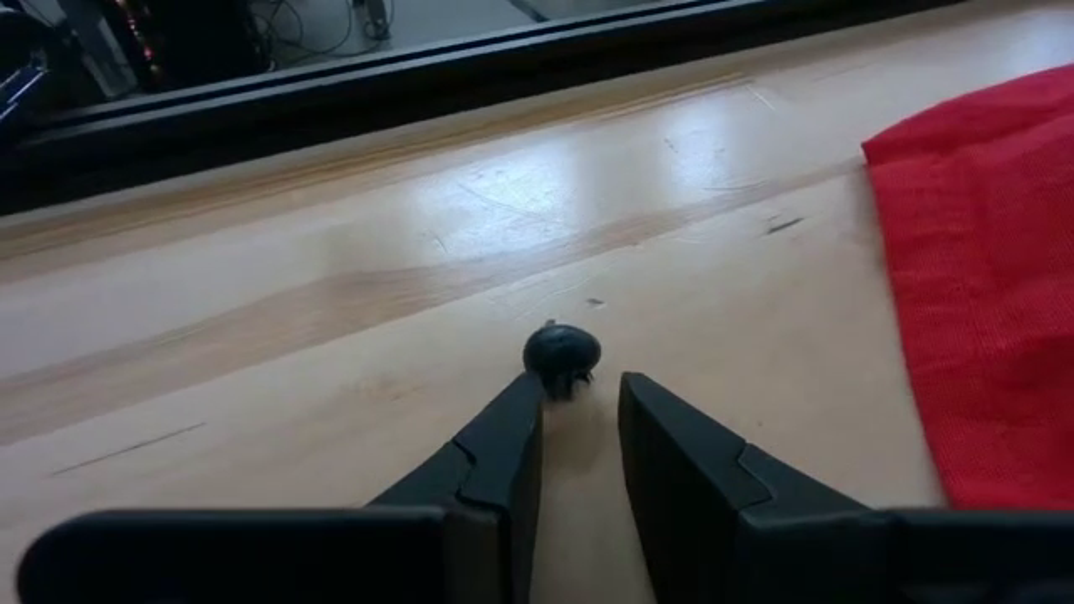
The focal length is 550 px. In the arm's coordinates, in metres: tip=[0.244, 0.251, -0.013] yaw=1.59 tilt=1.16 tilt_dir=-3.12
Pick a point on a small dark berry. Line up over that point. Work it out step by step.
Small dark berry: at (563, 351)
Going straight down, the gripper lands at: (589, 413)
Error right in the picture ≈ -0.005 m
Error up in the picture ≈ 0.007 m
Picture right, in the arm's axes = (cos(yaw), sin(yaw)) = (cos(1.59), sin(1.59)) = (-0.019, 1.000)
Picture up, in the arm's axes = (-sin(yaw), cos(yaw)) = (-1.000, -0.019)
Move = error right × picture right + error up × picture up = -0.005 × (-0.019, 1.000) + 0.007 × (-1.000, -0.019) = (-0.007, -0.005) m
Target = tip + move = (0.244, 0.251) + (-0.007, -0.005) = (0.237, 0.246) m
Distance to move = √((-0.007)² + (-0.005)²) = 0.009 m
Lined up before the move (within 0.02 m)? 0.009 < 0.02, so yes
